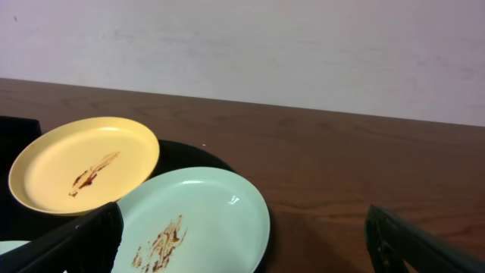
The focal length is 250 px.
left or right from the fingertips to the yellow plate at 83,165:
left
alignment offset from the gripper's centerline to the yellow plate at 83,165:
22.3 cm to the left, 11.1 cm down
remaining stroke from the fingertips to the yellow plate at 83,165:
22.3 cm
